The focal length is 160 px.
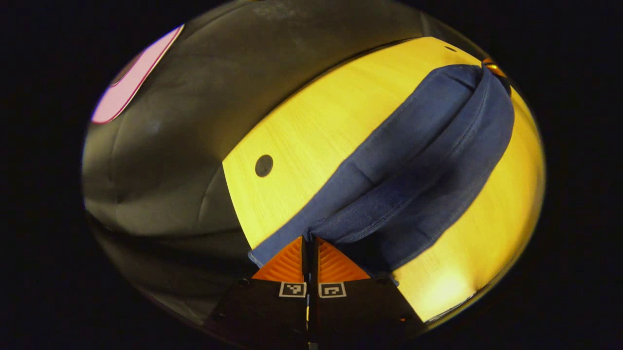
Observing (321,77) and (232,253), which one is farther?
(232,253)

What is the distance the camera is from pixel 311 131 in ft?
0.981

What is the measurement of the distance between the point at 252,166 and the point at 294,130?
0.139 metres

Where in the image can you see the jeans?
(413, 165)

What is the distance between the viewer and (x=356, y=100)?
10.69 inches

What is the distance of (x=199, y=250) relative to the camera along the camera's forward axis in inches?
15.92

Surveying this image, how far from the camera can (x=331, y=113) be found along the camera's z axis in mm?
289

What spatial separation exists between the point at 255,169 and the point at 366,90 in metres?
0.320

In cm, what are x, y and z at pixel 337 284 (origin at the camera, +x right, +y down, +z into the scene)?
(1.5, 6.8, 6.7)

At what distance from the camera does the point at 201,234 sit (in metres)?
0.462

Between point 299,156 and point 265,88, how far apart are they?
0.204 metres

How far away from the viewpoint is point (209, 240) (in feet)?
1.549

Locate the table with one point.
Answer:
(302, 131)

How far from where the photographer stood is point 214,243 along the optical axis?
474 mm

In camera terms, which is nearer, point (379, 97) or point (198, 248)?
point (379, 97)

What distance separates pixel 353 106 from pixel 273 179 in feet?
0.771

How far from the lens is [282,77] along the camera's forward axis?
0.284 metres

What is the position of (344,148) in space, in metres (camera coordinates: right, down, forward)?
(0.057, -0.058, 0.260)

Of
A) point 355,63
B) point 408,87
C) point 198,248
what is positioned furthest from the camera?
point 198,248
